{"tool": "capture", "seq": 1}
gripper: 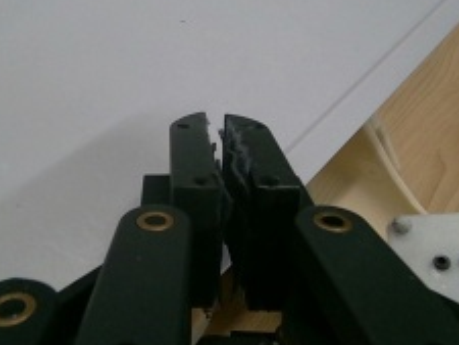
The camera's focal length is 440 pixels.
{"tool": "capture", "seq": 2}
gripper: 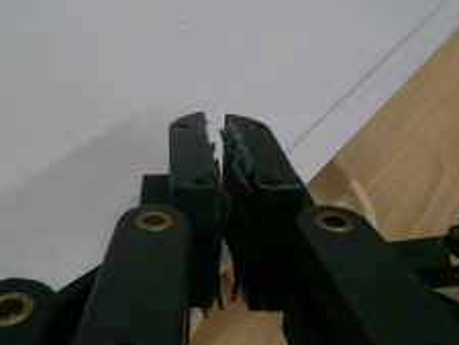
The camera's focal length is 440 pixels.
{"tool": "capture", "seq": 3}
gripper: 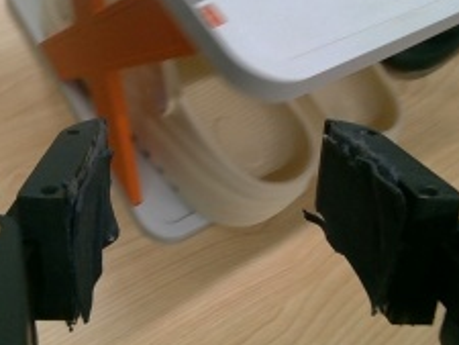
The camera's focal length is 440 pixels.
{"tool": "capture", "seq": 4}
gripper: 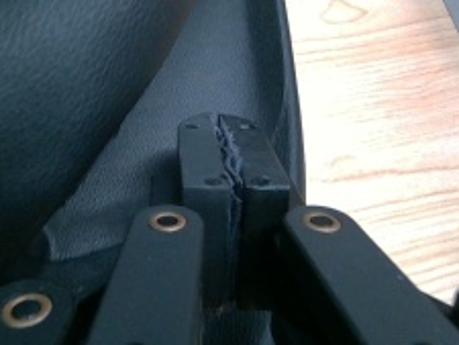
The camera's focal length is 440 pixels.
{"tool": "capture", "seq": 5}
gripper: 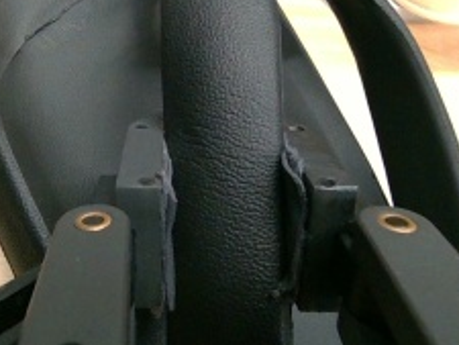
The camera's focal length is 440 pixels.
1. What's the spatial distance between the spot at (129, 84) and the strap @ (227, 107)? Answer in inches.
2.0
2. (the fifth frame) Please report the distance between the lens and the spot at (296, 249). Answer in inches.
3.2
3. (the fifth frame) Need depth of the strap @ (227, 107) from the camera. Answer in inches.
3.1
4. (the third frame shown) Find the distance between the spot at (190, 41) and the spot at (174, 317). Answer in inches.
6.8
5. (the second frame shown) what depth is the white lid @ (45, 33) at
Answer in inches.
4.6
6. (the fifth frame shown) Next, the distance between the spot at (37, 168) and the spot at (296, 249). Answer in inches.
2.4
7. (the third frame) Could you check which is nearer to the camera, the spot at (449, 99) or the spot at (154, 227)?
spot at (154, 227)
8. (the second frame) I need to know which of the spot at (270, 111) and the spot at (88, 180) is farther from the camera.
spot at (270, 111)
